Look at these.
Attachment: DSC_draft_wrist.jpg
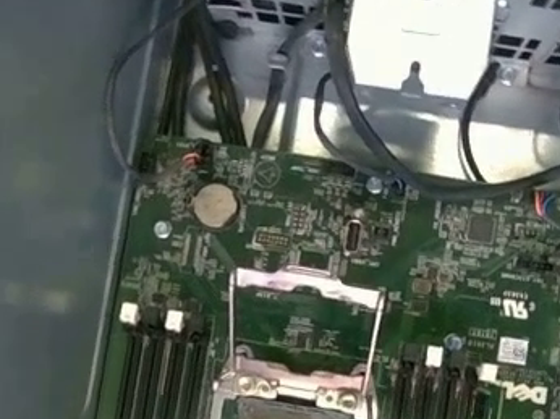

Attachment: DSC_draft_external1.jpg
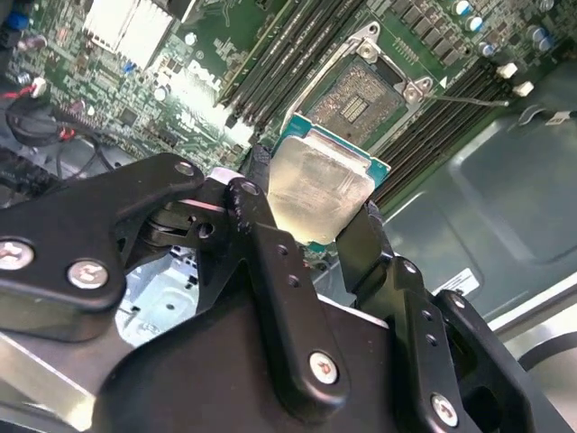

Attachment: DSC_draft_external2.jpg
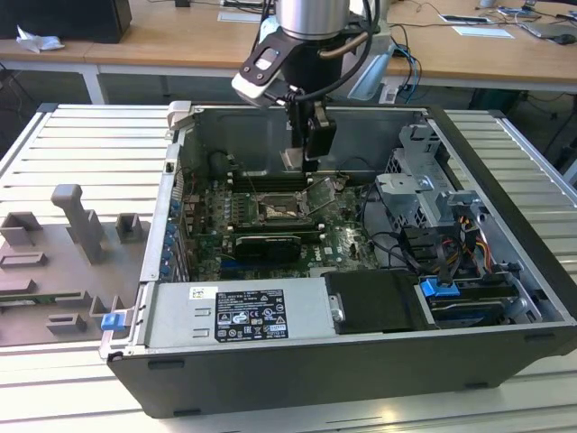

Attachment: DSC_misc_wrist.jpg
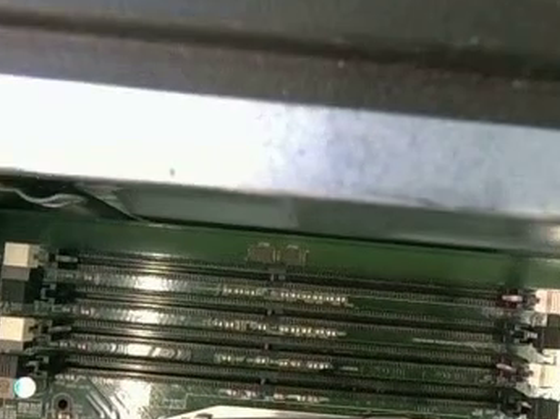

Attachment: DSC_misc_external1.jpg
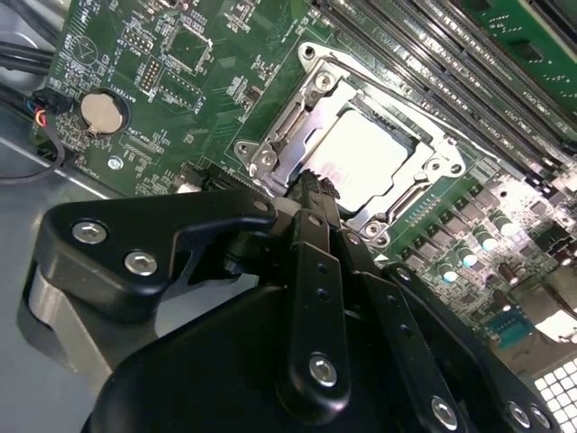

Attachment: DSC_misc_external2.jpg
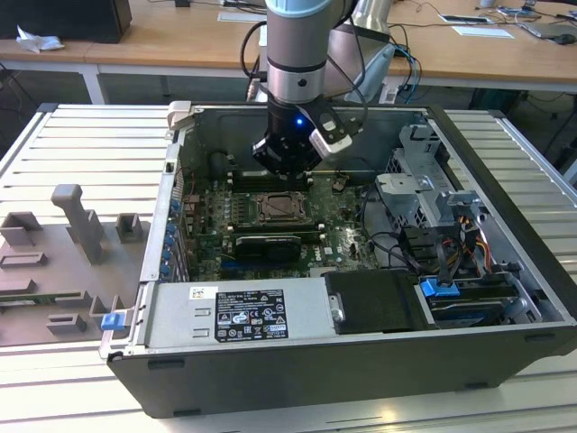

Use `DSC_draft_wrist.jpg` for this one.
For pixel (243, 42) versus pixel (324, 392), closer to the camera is pixel (324, 392).
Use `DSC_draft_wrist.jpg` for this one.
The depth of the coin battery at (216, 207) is 11.8 inches.
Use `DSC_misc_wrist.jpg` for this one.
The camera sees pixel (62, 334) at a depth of 7.4 inches.
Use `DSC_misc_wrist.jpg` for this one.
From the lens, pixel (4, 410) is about 7.6 inches away.
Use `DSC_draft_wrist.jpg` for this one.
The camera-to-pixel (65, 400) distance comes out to 10.7 inches.
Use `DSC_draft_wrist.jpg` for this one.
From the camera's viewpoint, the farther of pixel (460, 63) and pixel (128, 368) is pixel (128, 368).
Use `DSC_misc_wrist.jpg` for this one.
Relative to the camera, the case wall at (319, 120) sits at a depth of 1.8 inches.
